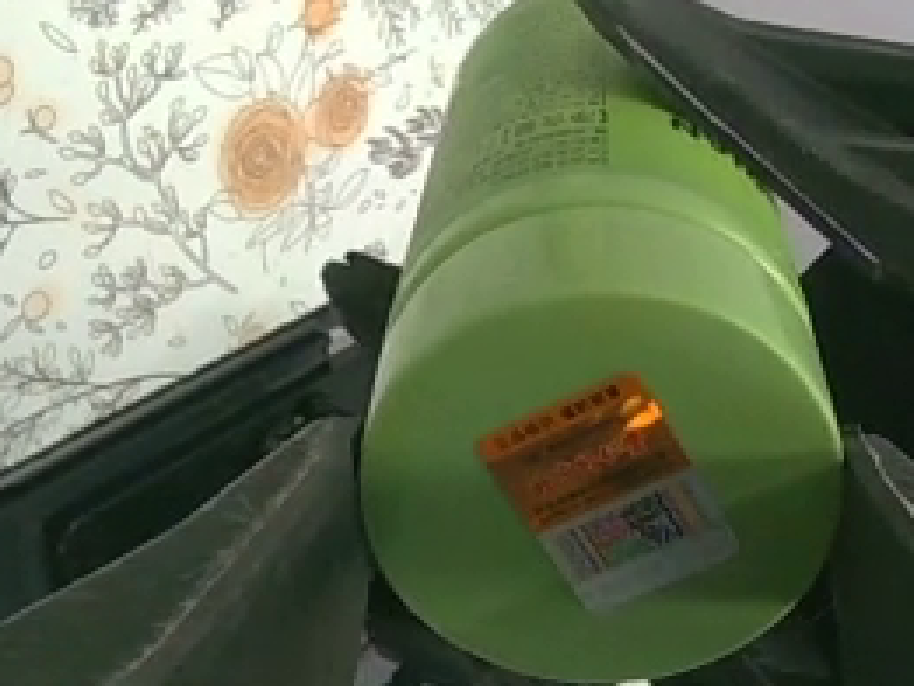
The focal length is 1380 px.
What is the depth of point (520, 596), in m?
0.14
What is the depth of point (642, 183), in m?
0.15
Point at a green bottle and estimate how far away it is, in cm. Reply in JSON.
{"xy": [597, 442], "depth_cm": 13.5}
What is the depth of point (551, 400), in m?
0.13
